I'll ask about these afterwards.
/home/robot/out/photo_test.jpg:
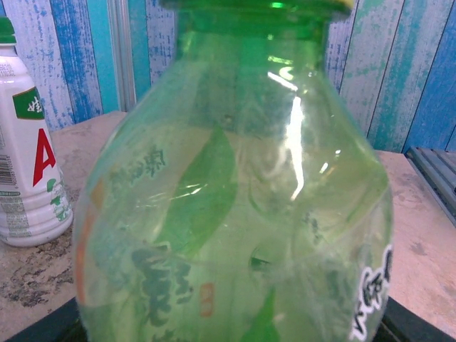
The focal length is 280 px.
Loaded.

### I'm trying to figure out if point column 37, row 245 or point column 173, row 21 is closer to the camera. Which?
Point column 37, row 245

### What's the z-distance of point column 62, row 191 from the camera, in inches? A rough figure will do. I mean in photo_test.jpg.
11 in

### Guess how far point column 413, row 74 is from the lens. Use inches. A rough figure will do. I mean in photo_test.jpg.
22 in

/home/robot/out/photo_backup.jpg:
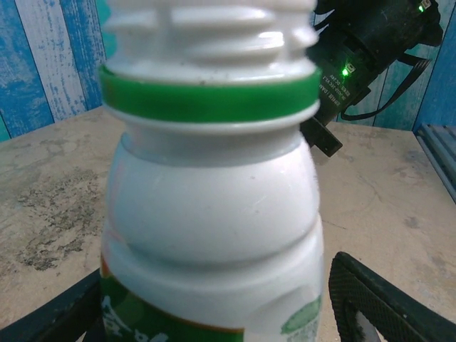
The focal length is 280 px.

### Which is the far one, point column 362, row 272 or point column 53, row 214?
Point column 53, row 214

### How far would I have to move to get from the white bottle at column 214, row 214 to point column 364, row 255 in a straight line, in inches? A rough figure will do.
10 in

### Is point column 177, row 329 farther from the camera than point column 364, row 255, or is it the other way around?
Point column 364, row 255

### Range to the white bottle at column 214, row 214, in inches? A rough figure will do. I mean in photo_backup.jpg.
2 in

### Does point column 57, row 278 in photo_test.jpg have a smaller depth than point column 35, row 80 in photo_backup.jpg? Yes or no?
Yes

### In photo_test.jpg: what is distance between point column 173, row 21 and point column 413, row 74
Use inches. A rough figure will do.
22 in

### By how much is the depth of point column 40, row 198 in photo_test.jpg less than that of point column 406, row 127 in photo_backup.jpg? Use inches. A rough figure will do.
14 in

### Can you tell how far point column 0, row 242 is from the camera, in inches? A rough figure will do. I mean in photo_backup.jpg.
11 in

